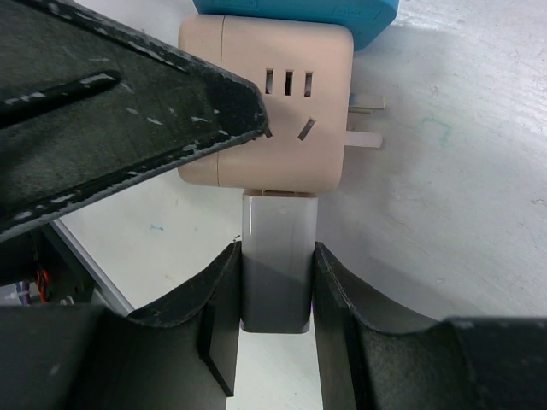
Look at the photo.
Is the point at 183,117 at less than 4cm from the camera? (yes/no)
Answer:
no
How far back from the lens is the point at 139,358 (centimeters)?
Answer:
around 4.8cm
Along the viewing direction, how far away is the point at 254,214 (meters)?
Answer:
around 0.123m
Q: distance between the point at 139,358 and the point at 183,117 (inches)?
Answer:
around 2.2in
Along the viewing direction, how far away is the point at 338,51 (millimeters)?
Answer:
around 106mm
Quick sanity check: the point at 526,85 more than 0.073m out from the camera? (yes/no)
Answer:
yes
